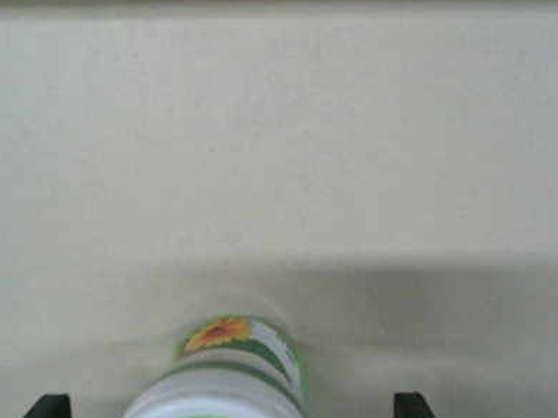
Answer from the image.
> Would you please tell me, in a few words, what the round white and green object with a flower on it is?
A white and green container
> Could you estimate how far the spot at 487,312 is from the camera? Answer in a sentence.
The depth is 0.21 m.
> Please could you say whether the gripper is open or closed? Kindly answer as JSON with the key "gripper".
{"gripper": "open"}
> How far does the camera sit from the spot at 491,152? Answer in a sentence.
It's about 0.20 m away.
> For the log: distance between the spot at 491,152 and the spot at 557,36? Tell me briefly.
~0.05 m
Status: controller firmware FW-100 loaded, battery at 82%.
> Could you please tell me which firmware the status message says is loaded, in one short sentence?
The loaded firmware is FW-100.
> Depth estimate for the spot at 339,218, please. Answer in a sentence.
I'd estimate 0.21 m.
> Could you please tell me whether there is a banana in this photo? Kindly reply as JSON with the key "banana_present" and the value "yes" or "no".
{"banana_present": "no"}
